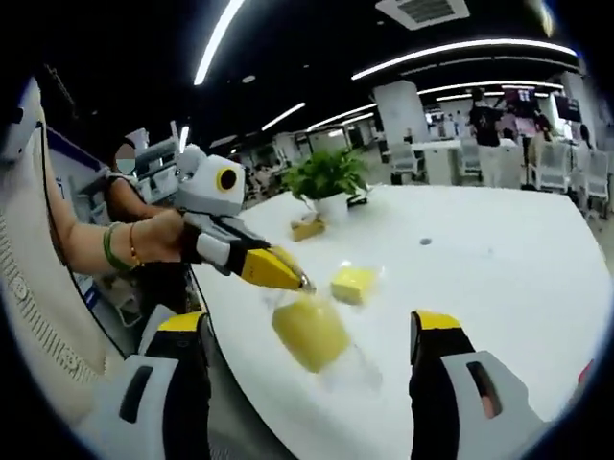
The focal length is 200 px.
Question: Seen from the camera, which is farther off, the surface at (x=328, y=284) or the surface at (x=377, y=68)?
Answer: The surface at (x=377, y=68).

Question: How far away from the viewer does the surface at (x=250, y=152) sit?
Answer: About 518 centimetres.

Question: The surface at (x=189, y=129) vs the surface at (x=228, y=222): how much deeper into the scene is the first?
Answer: About 353 centimetres.

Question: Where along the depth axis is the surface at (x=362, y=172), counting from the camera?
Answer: About 84 centimetres.

